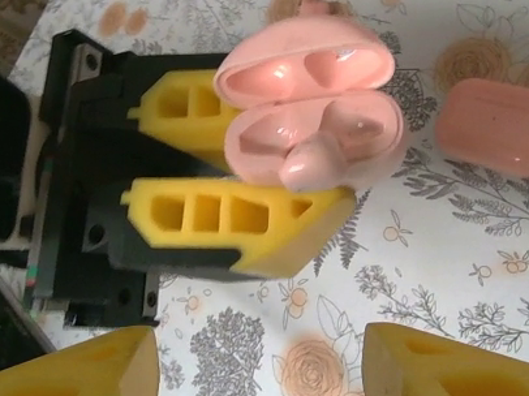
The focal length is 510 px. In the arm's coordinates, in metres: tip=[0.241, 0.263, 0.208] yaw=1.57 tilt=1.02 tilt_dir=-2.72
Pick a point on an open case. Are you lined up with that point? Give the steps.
Open case: pixel (310, 100)
Going straight down, the gripper lands at: (484, 374)
Gap right in the picture ≈ 0.003 m
Gap up in the picture ≈ 0.063 m
Picture right, in the arm's axes = (cos(yaw), sin(yaw)) = (cos(1.57), sin(1.57)) = (0.001, 1.000)
Picture up, in the arm's axes = (-sin(yaw), cos(yaw)) = (-1.000, 0.001)
Move = gap right × picture right + gap up × picture up = 0.003 × (0.001, 1.000) + 0.063 × (-1.000, 0.001) = (-0.063, 0.003) m
Goal = tip + move = (0.241, 0.263) + (-0.063, 0.003) = (0.178, 0.266) m
Length of the move = √((-0.063)² + 0.003²) = 0.063 m
Lined up (within 0.02 m)? 0.063 ≥ 0.02, so no
